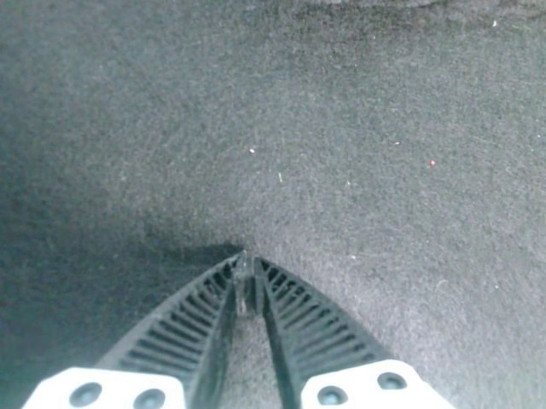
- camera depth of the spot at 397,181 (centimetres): 14.6
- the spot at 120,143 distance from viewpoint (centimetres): 12.6
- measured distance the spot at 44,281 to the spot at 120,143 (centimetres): 4.9
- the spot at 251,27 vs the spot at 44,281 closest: spot at 44,281
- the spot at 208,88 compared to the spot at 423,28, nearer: spot at 208,88
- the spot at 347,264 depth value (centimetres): 13.7
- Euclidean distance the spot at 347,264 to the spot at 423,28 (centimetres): 10.2
